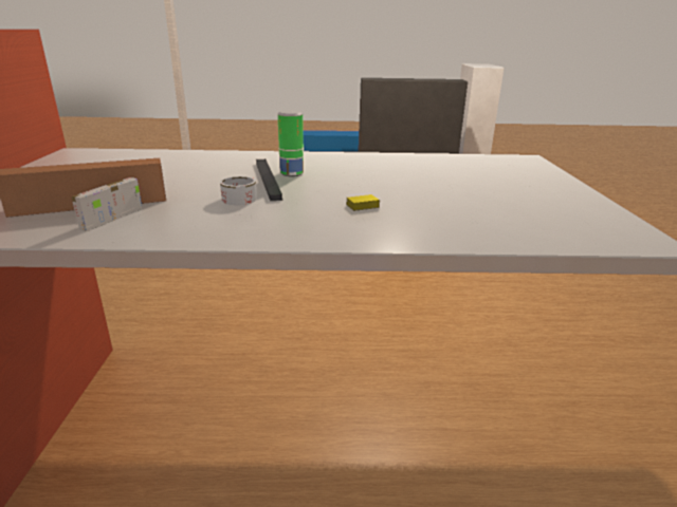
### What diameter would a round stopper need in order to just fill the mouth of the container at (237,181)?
Around 0.06m.

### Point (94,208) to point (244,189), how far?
Around 0.24m.

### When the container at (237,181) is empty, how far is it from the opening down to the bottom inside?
Around 0.03m.

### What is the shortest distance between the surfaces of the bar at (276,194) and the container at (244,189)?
Around 0.02m.

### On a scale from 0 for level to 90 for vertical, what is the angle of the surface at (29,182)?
Around 90°.

